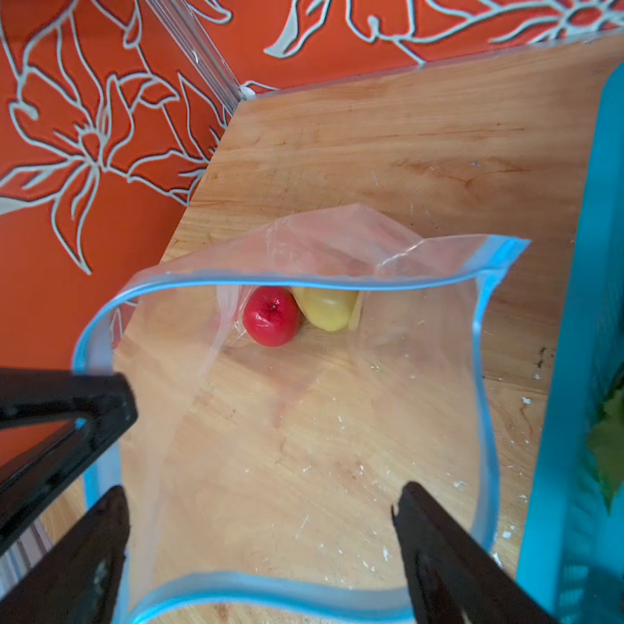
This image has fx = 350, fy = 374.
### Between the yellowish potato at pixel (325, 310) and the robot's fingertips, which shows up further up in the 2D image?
the yellowish potato at pixel (325, 310)

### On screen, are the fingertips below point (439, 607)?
no

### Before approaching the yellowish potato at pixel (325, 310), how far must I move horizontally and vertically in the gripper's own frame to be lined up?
right by 2 inches, then down by 3 inches

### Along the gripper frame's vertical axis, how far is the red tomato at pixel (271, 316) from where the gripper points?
down by 3 inches

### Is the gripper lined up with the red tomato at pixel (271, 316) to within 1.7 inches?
no

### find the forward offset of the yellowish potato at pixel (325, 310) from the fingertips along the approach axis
9 inches

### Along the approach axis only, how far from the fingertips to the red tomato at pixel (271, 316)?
10 inches

